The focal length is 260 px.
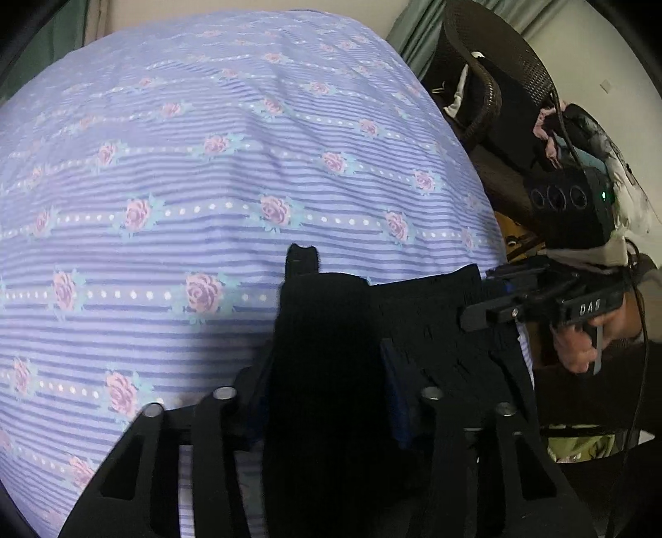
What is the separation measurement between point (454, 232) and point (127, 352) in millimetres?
236

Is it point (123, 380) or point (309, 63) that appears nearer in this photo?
point (123, 380)

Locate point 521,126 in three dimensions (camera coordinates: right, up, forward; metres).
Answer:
(0.538, 0.426, 0.455)

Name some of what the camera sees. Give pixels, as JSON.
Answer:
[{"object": "dark wicker chair", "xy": [488, 83]}]

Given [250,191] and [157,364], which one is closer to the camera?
[157,364]

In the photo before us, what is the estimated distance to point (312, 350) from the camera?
0.095m

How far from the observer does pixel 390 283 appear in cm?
15.2

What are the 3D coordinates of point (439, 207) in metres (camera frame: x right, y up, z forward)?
(0.093, 0.061, 0.192)

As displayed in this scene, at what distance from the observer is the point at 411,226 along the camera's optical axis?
0.173 m

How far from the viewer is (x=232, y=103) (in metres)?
0.154

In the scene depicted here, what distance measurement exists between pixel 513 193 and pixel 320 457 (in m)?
0.673

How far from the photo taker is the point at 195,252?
0.376 ft

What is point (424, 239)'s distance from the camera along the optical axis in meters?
0.176

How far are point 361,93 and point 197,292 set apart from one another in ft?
0.812

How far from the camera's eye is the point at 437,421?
0.198 feet

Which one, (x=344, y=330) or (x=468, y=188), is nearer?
(x=344, y=330)

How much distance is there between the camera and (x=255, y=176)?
0.459ft

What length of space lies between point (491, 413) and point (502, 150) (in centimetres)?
70.1
